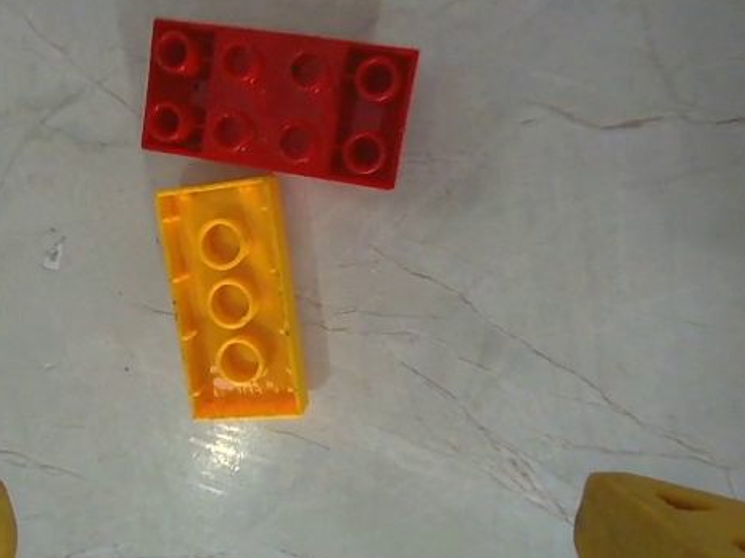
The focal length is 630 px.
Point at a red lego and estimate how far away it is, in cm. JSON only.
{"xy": [314, 106], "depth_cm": 14.6}
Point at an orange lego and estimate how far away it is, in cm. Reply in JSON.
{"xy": [221, 230], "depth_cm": 16.7}
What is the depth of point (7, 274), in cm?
19.6
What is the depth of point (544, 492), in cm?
16.9
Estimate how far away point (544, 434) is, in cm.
16.6
